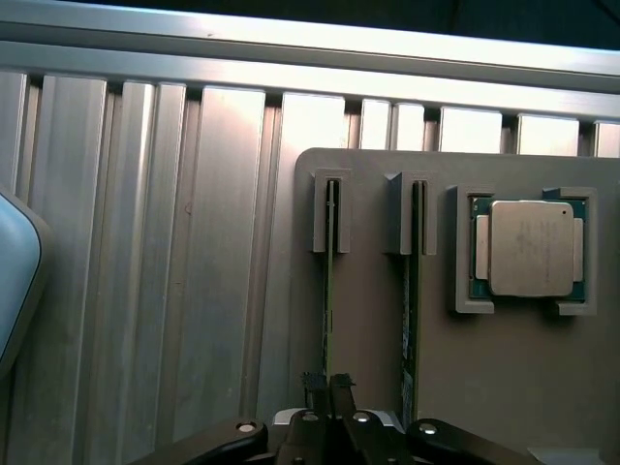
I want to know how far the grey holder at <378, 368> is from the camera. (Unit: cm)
17.9 cm
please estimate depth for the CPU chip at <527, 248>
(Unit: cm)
16.8 cm
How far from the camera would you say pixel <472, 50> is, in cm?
19.2 cm
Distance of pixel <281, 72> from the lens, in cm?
19.1 cm
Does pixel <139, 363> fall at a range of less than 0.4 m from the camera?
yes
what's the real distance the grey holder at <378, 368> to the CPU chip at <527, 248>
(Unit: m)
0.087 m
